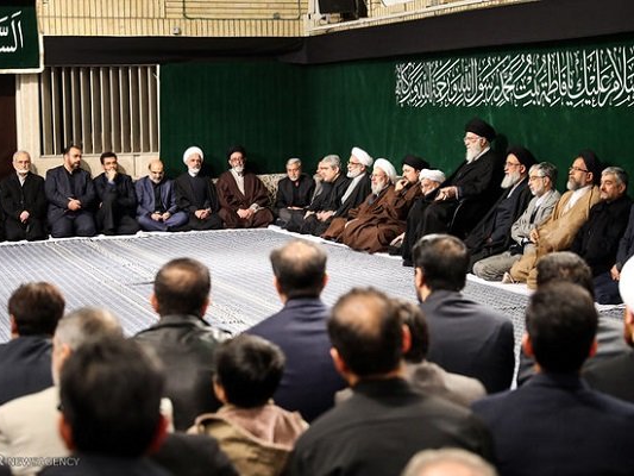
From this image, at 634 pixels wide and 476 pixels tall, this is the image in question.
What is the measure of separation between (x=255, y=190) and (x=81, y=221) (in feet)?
5.89

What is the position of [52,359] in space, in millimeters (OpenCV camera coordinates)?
(-682, 315, 2887)

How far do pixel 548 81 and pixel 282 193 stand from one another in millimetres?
3572

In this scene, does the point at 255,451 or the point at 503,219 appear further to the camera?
the point at 503,219

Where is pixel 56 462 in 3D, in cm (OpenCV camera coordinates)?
(-42, 36, 179)

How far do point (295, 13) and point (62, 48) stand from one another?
2528mm

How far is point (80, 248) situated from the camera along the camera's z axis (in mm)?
9615

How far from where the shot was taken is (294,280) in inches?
136

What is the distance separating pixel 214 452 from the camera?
215 cm

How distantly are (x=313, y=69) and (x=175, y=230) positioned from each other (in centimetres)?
250

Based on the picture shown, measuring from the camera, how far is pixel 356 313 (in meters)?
2.36

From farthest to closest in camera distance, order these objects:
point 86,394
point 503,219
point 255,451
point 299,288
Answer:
point 503,219
point 299,288
point 255,451
point 86,394

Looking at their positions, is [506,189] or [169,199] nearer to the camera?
[506,189]

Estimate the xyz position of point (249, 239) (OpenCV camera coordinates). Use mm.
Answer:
(-613, 16, 10120)

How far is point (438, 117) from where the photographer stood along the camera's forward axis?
9.82m

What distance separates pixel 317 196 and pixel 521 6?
3124 mm

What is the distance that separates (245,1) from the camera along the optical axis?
38.5 ft

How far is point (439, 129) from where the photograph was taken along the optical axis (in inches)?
386

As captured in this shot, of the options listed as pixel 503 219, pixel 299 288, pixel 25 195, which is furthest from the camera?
pixel 25 195

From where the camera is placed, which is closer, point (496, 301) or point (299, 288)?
point (299, 288)

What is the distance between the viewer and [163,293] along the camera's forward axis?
10.8ft

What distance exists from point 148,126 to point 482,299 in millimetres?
5577

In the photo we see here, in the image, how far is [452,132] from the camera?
31.5 feet
